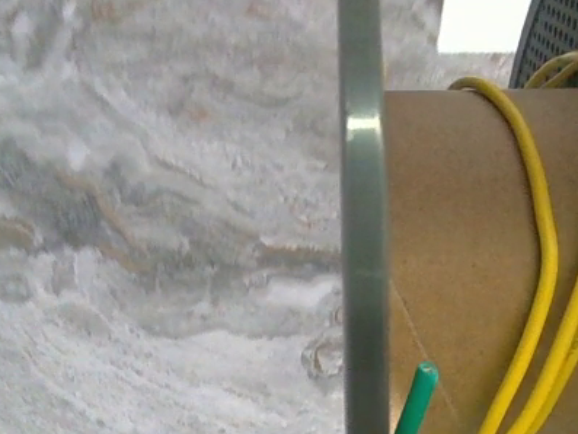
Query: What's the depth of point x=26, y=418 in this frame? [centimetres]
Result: About 30 centimetres.
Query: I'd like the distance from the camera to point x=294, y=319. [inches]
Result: Approximately 12 inches.
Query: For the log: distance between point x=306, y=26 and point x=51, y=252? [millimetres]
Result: Around 178 millimetres, point to point.
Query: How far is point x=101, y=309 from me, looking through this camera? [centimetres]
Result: I'd estimate 31 centimetres.
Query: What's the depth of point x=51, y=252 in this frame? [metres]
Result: 0.31 metres from the camera.
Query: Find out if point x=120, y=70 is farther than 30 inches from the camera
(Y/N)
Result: N
